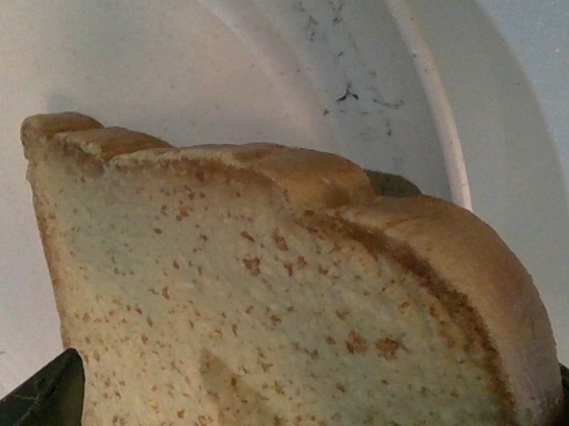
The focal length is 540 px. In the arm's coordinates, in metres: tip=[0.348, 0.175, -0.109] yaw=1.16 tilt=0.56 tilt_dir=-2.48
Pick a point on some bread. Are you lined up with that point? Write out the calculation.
Bread: pixel (288, 328)
Going straight down, the gripper lands at: (305, 369)
Gap right in the image ≈ -0.004 m
Gap up in the image ≈ 0.007 m
Image right, in the arm's axes = (cos(yaw), sin(yaw)) = (cos(1.16), sin(1.16)) = (0.399, 0.917)
Image up, in the arm's axes = (-sin(yaw), cos(yaw)) = (-0.917, 0.399)
Move = gap right · image right + gap up · image up = -0.004 · (0.399, 0.917) + 0.007 · (-0.917, 0.399) = (-0.008, -0.001) m
New position = tip + move = (0.348, 0.175) + (-0.008, -0.001) = (0.340, 0.174) m
Distance to move = √((-0.008)² + (-0.001)²) = 0.008 m
Lined up (within 0.02 m)? 0.008 < 0.02, so yes
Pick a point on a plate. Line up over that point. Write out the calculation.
Plate: pixel (167, 56)
Going straight down, the gripper lands at: (305, 369)
Gap right in the image ≈ -0.059 m
Gap up in the image ≈ 0.060 m
Image right, in the arm's axes = (cos(yaw), sin(yaw)) = (cos(1.16), sin(1.16)) = (0.399, 0.917)
Image up, in the arm's axes = (-sin(yaw), cos(yaw)) = (-0.917, 0.399)
Move = gap right · image right + gap up · image up = -0.059 · (0.399, 0.917) + 0.060 · (-0.917, 0.399) = (-0.079, -0.030) m
New position = tip + move = (0.348, 0.175) + (-0.079, -0.030) = (0.269, 0.145) m
Distance to move = √((-0.079)² + (-0.030)²) = 0.085 m
Lined up already (within 0.02 m)? 0.085 ≥ 0.02, so no
